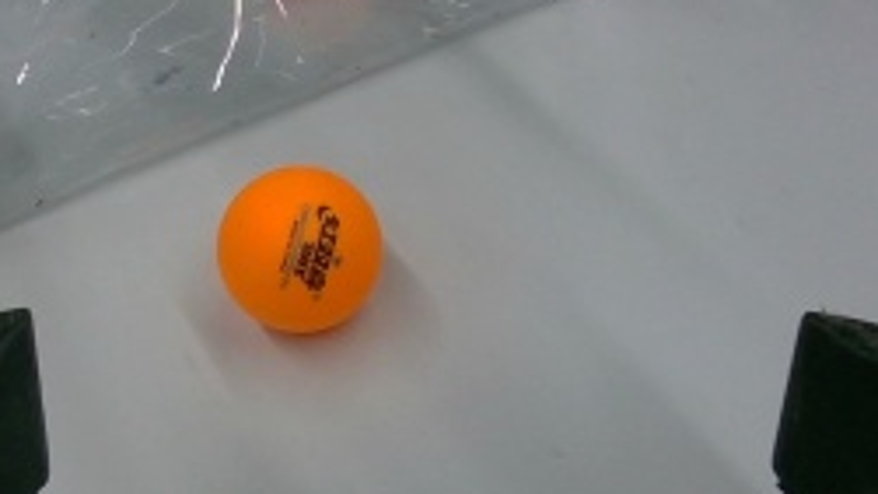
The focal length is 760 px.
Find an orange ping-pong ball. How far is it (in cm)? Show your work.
Pixel: (299, 229)
Opposite edges: (299, 166), (299, 331)
Size in pixels = 331 − 166 = 165 px
Real size ≈ 3.8 cm
Depth = focal length × real size / size in pixels = 760 × 3.8 / 165 = 17.5 cm
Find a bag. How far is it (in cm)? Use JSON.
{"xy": [64, 19], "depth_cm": 27.1}
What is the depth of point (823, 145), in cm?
23.5
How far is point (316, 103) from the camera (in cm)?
24.6
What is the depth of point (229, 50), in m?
0.26
